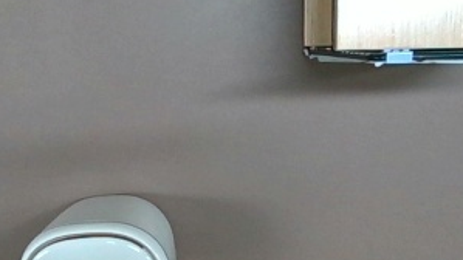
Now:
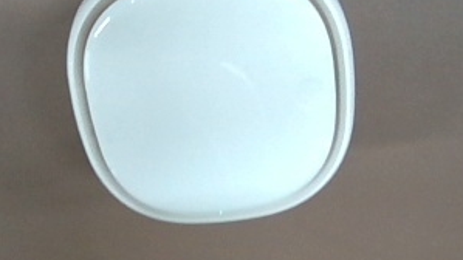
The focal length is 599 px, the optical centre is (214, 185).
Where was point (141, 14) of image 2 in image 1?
[60, 254]
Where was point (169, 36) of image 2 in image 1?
out of view
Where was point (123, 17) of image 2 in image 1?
[50, 255]
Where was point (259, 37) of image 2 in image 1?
out of view
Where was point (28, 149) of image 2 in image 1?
out of view
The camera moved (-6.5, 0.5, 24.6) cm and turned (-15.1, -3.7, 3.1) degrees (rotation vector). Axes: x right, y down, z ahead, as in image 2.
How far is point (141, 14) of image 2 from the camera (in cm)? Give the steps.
In image 1: (60, 254)
Lens distortion: small
Corrected for the turn = (60, 254) rotated by (15.1, 3.7, -3.1) degrees = (100, 102)
Parallax in y = 102 − 14 = 88 px
Pixels from centre = 102 − 185 = -83 px
Depth = (focal length × move down − pixels from centre × move ahead) ÷ parallax = (599 × 0.5 − (-83) × 24.6) ÷ 88 = (299.5 − (-2041.8)) ÷ 88 = 2341.3 ÷ 88 = 26.6 cm
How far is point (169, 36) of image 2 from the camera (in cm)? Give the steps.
In image 1: out of view, so can't triangulate
Depth ≈ 26.2 cm
